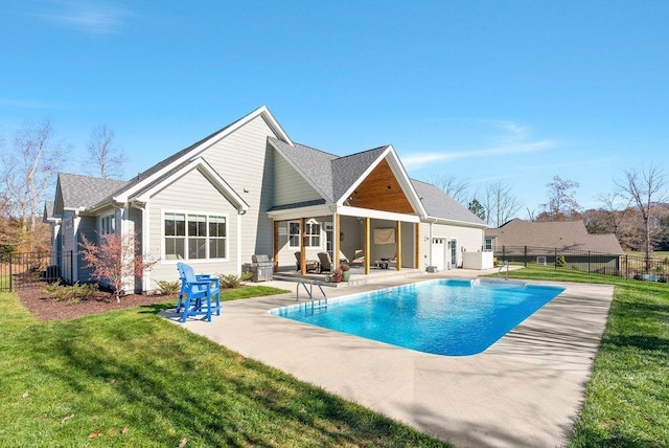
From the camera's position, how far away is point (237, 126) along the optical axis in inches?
607

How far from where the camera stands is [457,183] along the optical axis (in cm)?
5459

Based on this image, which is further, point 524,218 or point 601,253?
point 524,218

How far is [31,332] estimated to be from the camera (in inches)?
264

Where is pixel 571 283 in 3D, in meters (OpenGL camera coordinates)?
(10.89, -2.72, -15.03)

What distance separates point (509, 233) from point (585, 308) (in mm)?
32833

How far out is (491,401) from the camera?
3.72 m

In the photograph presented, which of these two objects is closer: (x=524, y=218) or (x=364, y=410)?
(x=364, y=410)

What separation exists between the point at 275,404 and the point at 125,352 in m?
3.37

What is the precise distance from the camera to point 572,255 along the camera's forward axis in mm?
34375

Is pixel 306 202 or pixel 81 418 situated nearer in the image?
pixel 81 418

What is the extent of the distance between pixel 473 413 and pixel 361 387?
130cm

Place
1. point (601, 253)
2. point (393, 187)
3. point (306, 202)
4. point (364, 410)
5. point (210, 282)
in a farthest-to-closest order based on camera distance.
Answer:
1. point (601, 253)
2. point (393, 187)
3. point (306, 202)
4. point (210, 282)
5. point (364, 410)

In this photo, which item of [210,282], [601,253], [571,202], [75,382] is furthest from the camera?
[571,202]

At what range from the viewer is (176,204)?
12.0m

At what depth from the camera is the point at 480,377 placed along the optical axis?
4.42 metres

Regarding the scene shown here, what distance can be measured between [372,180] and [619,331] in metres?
12.2

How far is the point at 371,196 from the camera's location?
1831 cm

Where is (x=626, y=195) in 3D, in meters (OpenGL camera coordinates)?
(31.48, 3.10, -35.22)

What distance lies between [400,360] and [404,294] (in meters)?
8.35

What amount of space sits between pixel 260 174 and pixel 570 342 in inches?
547

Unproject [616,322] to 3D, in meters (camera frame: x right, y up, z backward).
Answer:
(6.35, -2.23, -7.37)

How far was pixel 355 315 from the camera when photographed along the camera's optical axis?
973cm
